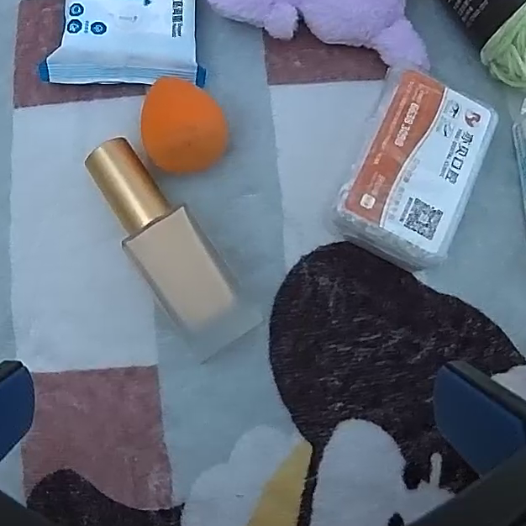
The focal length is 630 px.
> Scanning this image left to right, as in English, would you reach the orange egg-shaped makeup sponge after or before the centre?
Before
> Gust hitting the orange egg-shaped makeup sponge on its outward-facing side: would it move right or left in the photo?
Right
